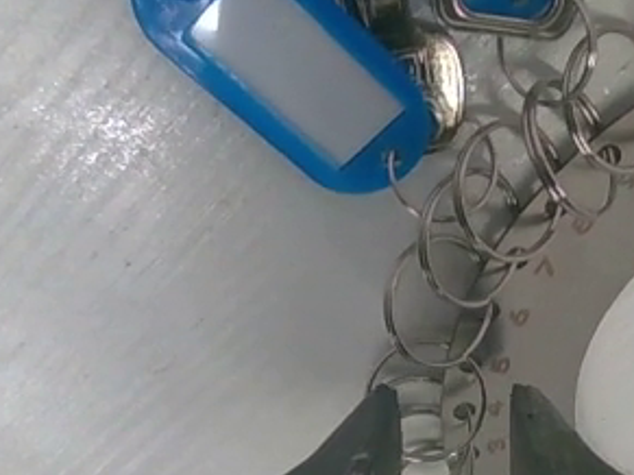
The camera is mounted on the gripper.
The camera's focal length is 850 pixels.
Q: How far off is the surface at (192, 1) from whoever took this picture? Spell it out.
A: one hundred twenty-one millimetres
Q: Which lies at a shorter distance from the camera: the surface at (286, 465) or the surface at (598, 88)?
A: the surface at (598, 88)
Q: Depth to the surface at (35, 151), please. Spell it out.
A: one hundred thirty-two millimetres
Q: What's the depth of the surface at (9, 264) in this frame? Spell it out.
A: one hundred forty-one millimetres
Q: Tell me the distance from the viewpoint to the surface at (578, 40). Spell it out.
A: one hundred twenty-nine millimetres
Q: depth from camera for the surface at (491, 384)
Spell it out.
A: one hundred fifty-seven millimetres
